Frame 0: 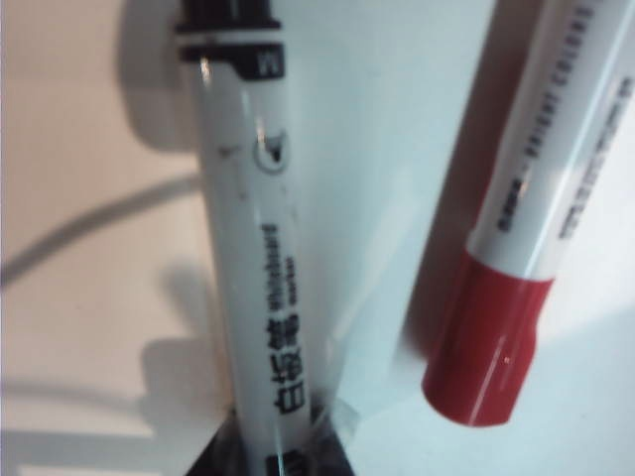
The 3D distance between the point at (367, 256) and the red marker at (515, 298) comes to 0.027 m.
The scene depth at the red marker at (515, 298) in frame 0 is 0.074 m.
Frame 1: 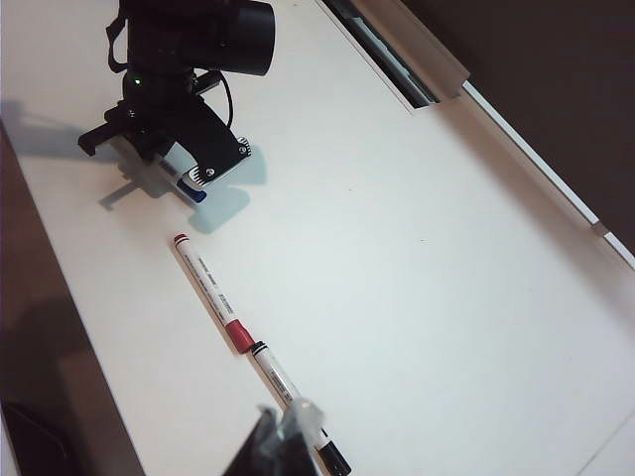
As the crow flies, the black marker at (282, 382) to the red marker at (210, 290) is 0.117 m.
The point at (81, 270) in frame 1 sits 0.445 m from the camera.
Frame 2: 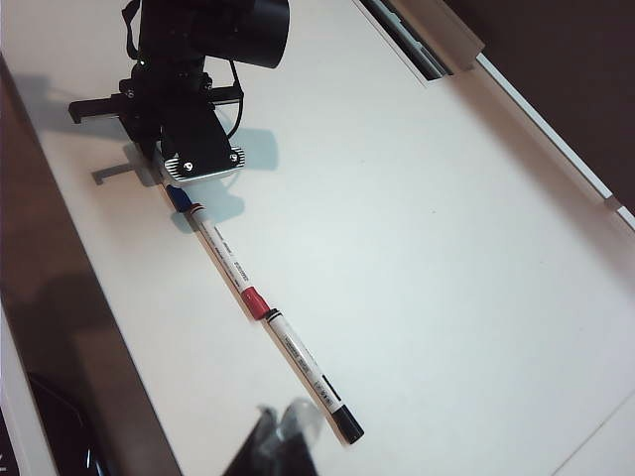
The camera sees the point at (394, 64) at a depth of 0.743 m.
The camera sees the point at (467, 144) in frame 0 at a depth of 0.078 m.
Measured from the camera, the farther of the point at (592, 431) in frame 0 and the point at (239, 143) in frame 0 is the point at (592, 431) in frame 0.
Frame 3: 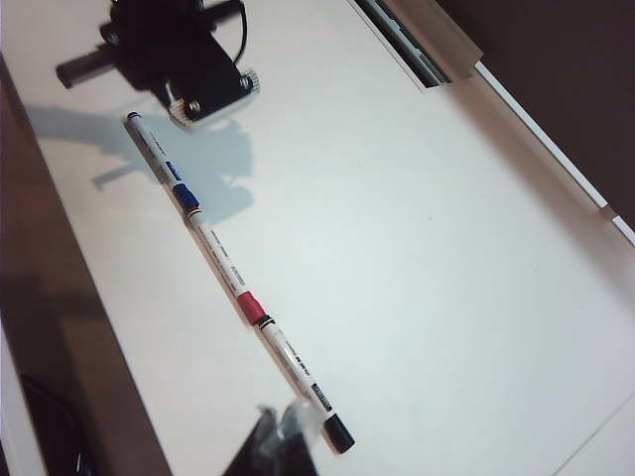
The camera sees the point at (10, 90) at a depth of 0.515 m.
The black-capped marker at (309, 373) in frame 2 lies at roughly 0.433 m from the camera.
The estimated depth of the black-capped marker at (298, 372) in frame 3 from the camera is 0.433 m.
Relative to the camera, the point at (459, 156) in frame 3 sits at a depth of 0.687 m.
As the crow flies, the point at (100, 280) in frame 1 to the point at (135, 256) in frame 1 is 0.040 m.
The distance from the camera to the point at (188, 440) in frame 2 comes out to 0.385 m.
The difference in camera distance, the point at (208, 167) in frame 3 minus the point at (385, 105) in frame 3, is -0.158 m.
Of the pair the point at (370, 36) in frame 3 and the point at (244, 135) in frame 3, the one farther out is the point at (370, 36) in frame 3.
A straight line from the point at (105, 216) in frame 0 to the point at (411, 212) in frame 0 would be 0.059 m long.
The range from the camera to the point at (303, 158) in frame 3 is 0.593 m.
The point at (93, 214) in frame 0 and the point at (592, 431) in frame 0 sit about 0.116 m from each other.
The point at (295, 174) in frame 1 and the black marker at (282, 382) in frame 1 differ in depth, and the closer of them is the black marker at (282, 382) in frame 1.
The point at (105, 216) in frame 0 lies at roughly 0.088 m from the camera.
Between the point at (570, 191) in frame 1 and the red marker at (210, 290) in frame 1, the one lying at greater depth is the point at (570, 191) in frame 1.
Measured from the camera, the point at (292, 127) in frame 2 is 0.608 m away.
